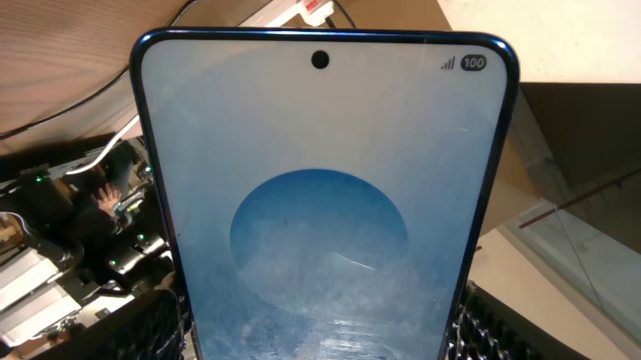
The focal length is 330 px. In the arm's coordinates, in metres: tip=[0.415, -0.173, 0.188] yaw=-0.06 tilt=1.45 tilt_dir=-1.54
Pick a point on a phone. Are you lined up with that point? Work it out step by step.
Phone: at (321, 220)
Going straight down, the gripper lands at: (319, 295)
Error right in the picture ≈ 0.016 m
Error up in the picture ≈ 0.007 m
Picture right, in the arm's axes = (cos(yaw), sin(yaw)) = (cos(-0.06), sin(-0.06)) = (0.998, -0.060)
Picture up, in the arm's axes = (-sin(yaw), cos(yaw)) = (0.060, 0.998)
Move = error right × picture right + error up × picture up = 0.016 × (0.998, -0.060) + 0.007 × (0.060, 0.998) = (0.016, 0.006) m
Target = tip + move = (0.415, -0.173) + (0.016, 0.006) = (0.431, -0.167) m
Distance to move = √(0.016² + 0.006²) = 0.017 m
Lined up (within 0.02 m)? 0.017 < 0.02, so yes
